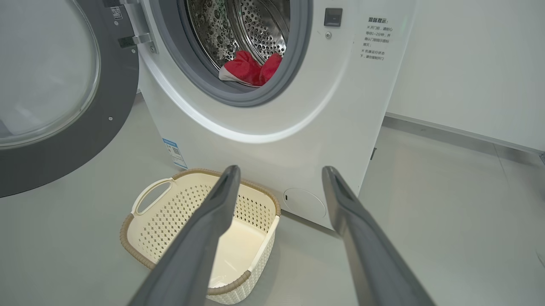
The washing machine seen at column 272, row 144 — depth? Roughly is fine. Tell me briefly. Depth: 41 centimeters.
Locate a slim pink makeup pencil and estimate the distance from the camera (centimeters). No slim pink makeup pencil in view, so I can't say.
